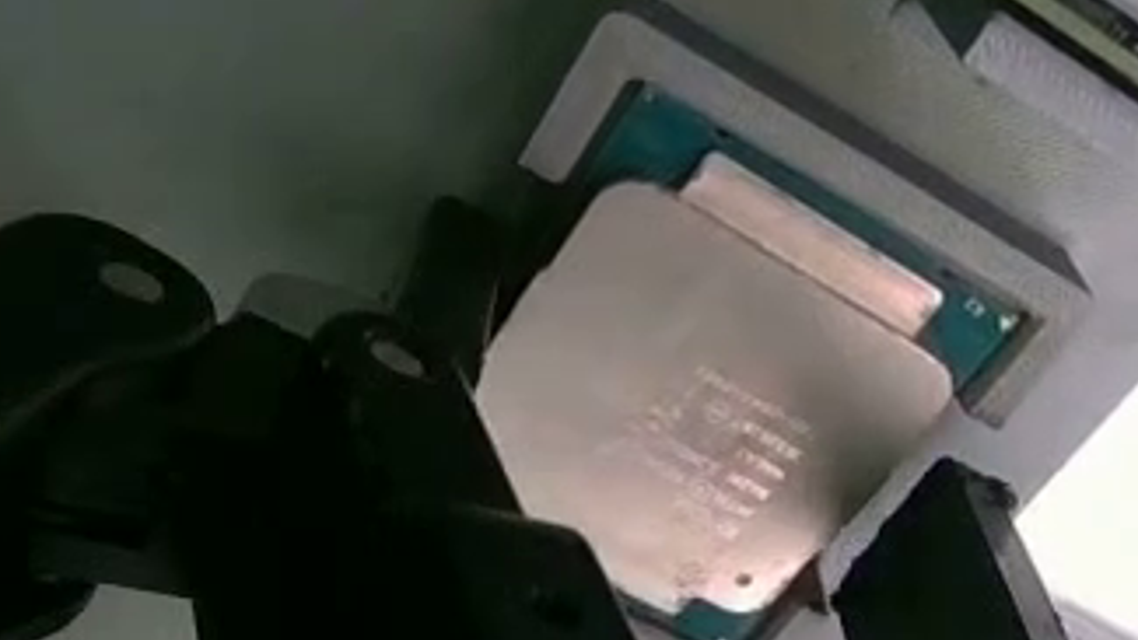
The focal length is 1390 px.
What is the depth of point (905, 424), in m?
0.14
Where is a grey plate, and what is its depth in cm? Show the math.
Location: (698, 410)
Endpoints: (526, 298), (845, 520)
Apparent span = sqrt((845 - 526)^2 + (520 - 298)^2) = 389 px
Actual span: about 4.3 cm
Distance from the camera = focal length * actual span / apparent span = 1390 * 4.3 / 389 = 15.4 cm
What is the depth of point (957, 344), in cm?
14.2
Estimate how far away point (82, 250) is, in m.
0.10
